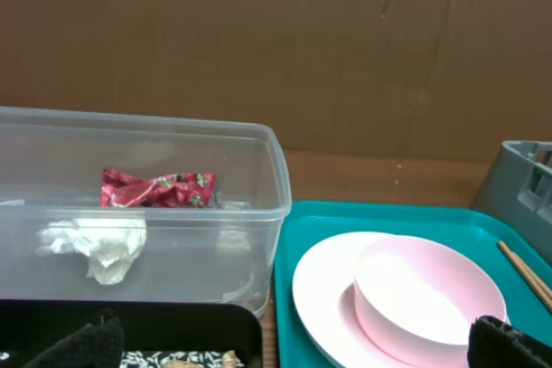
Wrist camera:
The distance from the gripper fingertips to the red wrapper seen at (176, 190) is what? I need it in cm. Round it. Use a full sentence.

The fingertips are 31 cm from the red wrapper seen at (176, 190).

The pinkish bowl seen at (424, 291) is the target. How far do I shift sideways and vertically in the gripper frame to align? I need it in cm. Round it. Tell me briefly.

Go 12 cm right and 15 cm down.

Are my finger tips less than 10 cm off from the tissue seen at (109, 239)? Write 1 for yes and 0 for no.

0

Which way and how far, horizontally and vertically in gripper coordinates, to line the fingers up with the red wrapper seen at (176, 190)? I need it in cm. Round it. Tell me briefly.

Go 12 cm left and 8 cm down.

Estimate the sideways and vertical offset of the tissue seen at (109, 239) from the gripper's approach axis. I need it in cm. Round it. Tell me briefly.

You'd move 13 cm left and 6 cm down.

